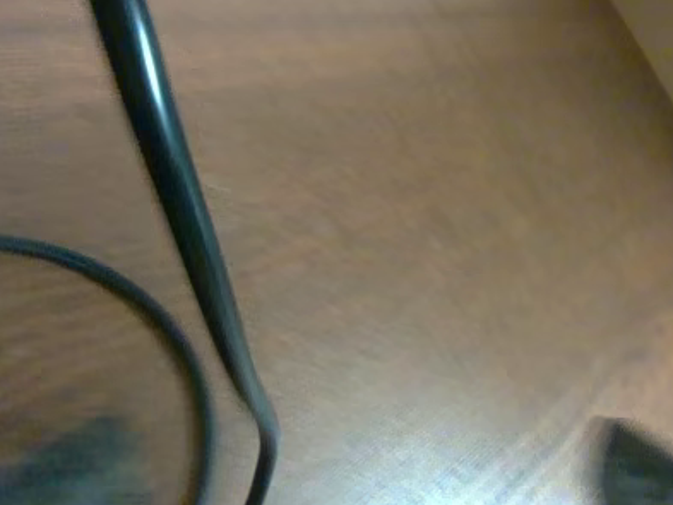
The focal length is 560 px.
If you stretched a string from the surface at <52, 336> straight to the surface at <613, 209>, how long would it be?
18.2 in
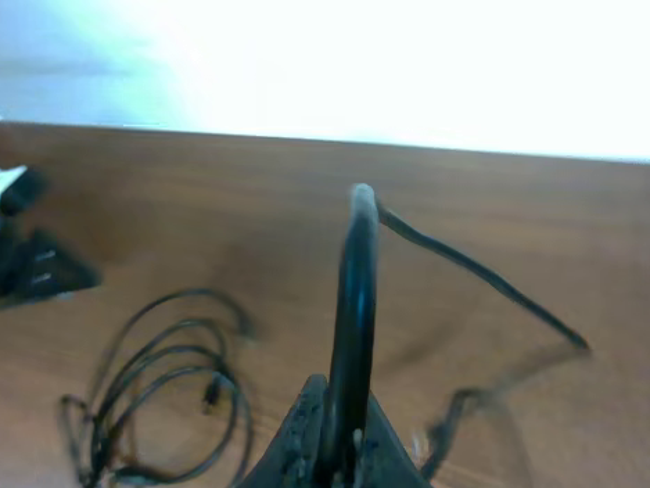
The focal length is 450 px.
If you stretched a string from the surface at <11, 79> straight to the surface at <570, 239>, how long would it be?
38.2 in
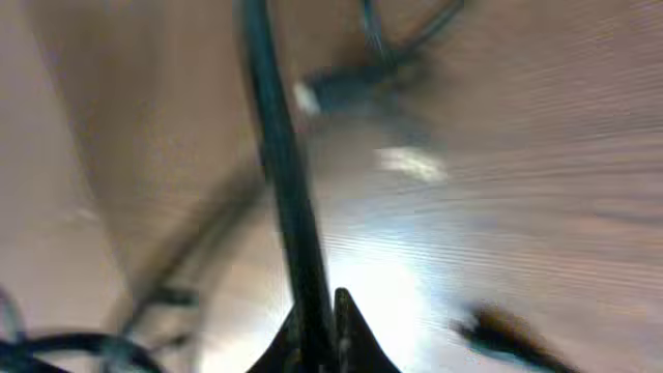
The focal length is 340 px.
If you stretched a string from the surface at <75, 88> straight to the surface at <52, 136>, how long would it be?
4.2 in
